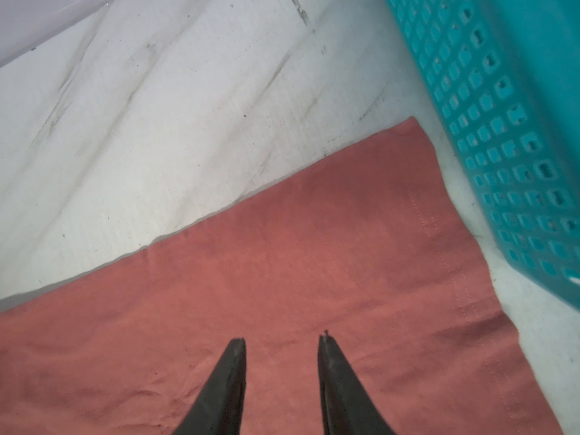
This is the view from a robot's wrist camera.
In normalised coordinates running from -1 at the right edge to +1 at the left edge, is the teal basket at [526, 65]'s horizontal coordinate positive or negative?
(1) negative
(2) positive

1

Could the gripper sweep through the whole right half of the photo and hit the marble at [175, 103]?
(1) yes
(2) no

2

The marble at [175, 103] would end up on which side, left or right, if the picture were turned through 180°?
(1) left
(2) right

2

